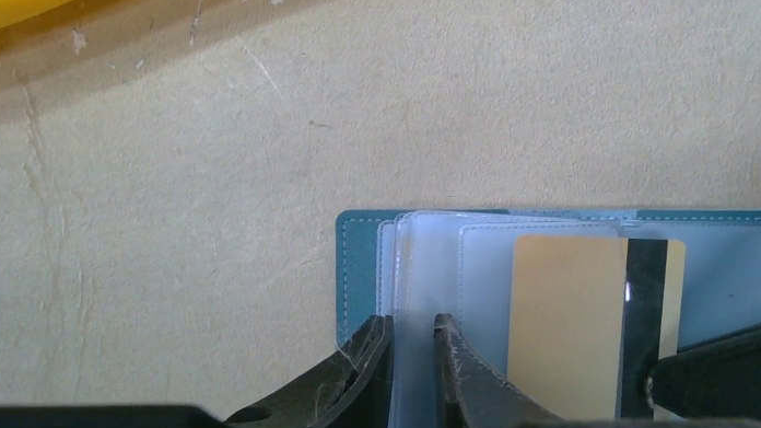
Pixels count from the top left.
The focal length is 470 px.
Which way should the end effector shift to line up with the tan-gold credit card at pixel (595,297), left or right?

right

